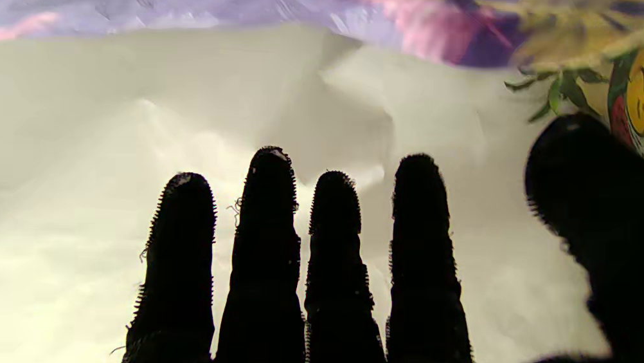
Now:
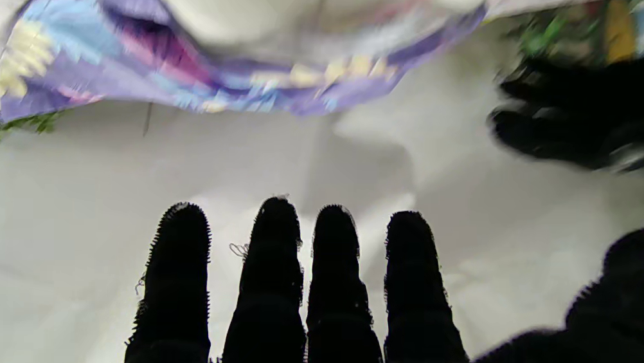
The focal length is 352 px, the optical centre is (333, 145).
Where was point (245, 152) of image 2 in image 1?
[214, 68]
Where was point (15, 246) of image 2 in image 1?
out of view
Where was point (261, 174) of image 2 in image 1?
[226, 97]
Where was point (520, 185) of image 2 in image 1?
[495, 188]
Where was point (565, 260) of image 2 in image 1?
[515, 273]
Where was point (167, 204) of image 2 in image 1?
[110, 99]
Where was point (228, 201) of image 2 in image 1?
[181, 115]
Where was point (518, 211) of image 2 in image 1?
[485, 213]
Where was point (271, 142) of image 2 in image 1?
[247, 66]
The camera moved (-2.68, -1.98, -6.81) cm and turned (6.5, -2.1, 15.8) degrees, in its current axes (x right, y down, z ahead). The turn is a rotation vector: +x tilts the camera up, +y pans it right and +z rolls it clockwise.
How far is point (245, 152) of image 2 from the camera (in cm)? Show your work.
Match in image 1: (214, 68)
Lens distortion: small
Corrected for the turn = (214, 68) rotated by (-6.5, 2.1, -15.8) degrees = (219, 142)
Shift in x = 219 - 245 = -26 px
Pixels from centre = 219 - 333 = -114 px
Depth = (focal length · move right - pixels from centre · move ahead) / shift = (352 · (-2.68) - (-114) · (-6.81)) / (-26) = (-943.36 - 776.34) / (-26) = -1719.7 / (-26) = 66.1 cm
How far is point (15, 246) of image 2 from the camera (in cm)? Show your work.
Match in image 1: out of view, so can't triangulate
Estimated depth ≈ 52.9 cm
